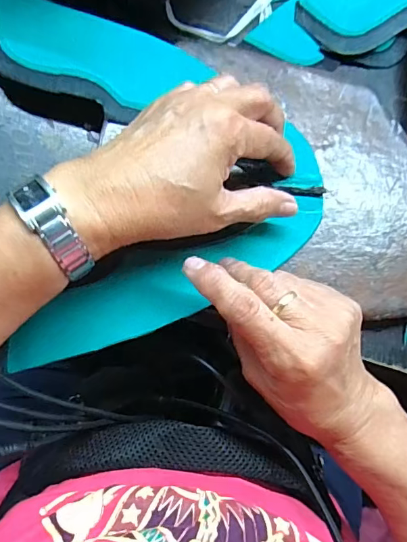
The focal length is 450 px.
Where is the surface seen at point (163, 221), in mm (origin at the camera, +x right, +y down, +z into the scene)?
(-22, -26, 249)

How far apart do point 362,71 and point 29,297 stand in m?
0.31

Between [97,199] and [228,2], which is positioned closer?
[97,199]

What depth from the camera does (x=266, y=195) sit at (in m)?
0.28

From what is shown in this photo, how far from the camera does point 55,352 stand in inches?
11.41

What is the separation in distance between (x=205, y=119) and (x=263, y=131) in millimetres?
43

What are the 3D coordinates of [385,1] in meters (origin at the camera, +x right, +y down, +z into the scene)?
(0.139, -0.206, 0.387)

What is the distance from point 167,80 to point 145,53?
25mm

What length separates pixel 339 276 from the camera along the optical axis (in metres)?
0.33

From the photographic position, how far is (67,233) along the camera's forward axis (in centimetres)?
22.9

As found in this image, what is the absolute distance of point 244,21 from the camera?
369 millimetres

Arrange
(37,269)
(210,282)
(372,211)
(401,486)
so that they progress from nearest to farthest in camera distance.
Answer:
(37,269) → (210,282) → (401,486) → (372,211)

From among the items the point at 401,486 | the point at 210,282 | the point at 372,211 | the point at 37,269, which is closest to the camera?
the point at 37,269

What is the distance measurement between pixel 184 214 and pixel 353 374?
0.14m

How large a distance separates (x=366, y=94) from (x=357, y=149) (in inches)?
1.66

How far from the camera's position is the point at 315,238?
0.33 m

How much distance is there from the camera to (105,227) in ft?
0.77

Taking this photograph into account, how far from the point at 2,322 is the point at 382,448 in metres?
0.24

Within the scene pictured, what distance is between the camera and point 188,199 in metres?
0.25

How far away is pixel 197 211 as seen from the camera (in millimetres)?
256

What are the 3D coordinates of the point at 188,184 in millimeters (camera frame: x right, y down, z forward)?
(-8, -45, 247)

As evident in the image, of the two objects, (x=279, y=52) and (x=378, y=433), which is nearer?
(x=378, y=433)

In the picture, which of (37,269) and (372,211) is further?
(372,211)
